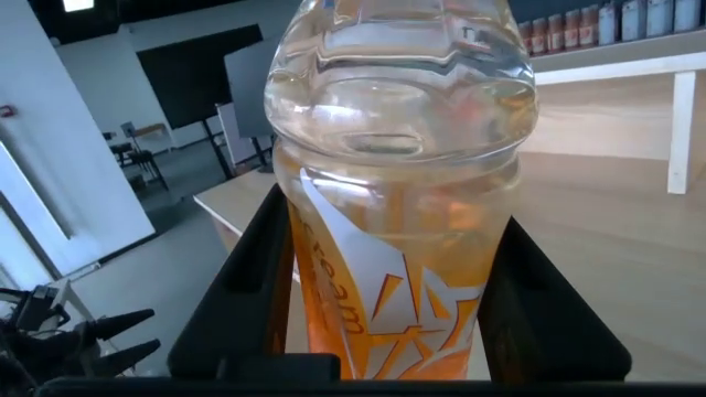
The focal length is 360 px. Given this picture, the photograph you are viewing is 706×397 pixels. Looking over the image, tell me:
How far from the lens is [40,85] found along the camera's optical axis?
99.01 inches

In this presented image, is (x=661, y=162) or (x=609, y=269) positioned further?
(x=661, y=162)

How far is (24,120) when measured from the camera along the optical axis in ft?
8.179

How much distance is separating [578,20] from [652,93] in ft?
4.380

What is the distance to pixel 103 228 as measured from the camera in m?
2.820

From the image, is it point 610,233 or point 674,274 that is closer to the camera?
point 674,274

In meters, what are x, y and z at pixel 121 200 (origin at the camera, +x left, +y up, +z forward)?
(1.821, -0.003, 2.866)

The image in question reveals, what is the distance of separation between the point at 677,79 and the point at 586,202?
172mm

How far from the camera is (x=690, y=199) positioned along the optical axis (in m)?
0.439

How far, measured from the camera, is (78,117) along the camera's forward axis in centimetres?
265.1

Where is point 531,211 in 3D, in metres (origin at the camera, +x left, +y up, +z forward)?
(-0.259, -0.017, 0.527)

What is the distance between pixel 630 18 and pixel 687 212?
1.450 meters

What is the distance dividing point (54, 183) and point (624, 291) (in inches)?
131.48

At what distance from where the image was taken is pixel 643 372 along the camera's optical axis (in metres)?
0.284

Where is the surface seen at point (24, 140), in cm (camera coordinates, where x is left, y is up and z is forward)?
(226.2, 41.1, 250.4)

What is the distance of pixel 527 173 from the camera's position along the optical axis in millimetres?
630

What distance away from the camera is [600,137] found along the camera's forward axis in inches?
23.39

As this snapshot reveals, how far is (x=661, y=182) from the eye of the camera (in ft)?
1.596

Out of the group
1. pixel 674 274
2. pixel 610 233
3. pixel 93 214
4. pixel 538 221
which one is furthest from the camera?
pixel 93 214

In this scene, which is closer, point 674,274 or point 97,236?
point 674,274

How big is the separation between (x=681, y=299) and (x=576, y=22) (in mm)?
1636

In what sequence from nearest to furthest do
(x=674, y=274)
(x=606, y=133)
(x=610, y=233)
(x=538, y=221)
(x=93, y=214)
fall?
(x=674, y=274) → (x=610, y=233) → (x=538, y=221) → (x=606, y=133) → (x=93, y=214)

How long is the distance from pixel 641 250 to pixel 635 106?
258 mm
